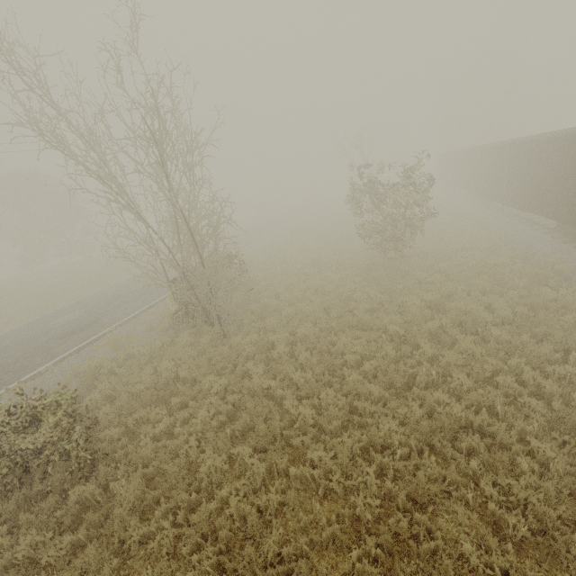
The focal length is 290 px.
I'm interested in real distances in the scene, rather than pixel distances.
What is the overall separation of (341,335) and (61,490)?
325 inches

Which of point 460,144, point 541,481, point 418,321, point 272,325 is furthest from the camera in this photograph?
point 460,144

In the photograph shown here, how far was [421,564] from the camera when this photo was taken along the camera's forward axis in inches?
155

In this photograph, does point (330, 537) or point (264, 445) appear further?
point (264, 445)

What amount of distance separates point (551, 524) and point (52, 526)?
8361 mm

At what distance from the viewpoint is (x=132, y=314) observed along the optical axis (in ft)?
50.0

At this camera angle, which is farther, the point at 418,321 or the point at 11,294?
the point at 11,294

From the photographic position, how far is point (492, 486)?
506 cm

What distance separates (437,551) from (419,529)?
32 cm

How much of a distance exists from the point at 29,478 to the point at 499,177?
27.1 metres

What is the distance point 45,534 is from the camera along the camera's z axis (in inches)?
203

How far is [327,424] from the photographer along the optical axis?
647 cm

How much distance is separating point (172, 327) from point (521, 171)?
20808 millimetres

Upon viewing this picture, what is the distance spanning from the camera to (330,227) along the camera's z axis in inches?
1184

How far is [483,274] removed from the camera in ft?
42.8

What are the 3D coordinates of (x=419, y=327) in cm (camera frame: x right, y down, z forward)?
(421, 125, 920)

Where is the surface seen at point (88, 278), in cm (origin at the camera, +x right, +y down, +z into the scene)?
(-1765, -84, 2550)

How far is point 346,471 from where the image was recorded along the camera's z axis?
221 inches

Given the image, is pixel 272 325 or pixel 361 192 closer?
pixel 272 325

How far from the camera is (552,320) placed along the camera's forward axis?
892 centimetres

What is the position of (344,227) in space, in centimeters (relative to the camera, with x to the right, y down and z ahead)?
(528, -571, 2705)

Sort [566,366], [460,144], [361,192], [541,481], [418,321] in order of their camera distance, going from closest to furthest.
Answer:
[541,481] < [566,366] < [418,321] < [361,192] < [460,144]
